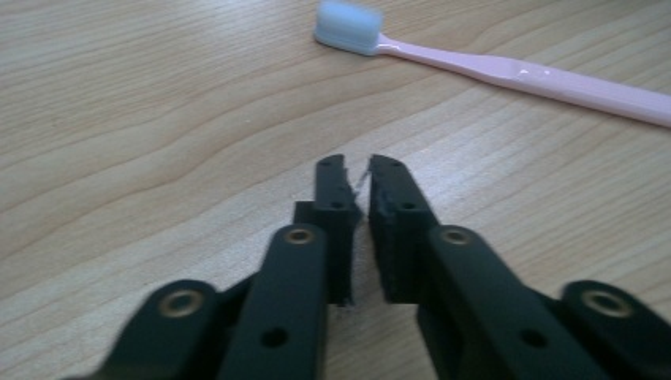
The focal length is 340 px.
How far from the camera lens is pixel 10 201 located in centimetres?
11.0

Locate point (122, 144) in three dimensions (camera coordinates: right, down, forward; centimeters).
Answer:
(-7.5, -1.6, 12.1)

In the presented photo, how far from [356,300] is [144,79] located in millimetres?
115

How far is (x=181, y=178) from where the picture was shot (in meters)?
0.117

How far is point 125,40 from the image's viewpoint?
14.1 centimetres

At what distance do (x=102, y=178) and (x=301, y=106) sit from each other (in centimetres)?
7.3

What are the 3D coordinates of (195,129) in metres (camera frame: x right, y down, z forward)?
(-0.051, -0.022, 0.125)

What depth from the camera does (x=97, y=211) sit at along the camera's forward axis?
0.110 m

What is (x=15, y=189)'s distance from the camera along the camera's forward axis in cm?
11.1

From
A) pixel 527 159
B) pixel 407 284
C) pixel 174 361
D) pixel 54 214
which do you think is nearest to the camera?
pixel 174 361

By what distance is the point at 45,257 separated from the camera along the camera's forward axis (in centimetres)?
10.3

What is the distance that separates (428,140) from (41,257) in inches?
5.22

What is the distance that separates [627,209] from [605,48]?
83 millimetres

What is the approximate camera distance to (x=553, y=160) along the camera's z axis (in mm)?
130

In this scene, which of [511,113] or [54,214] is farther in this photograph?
[511,113]

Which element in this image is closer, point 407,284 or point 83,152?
point 407,284

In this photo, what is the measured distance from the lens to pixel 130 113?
0.126 meters
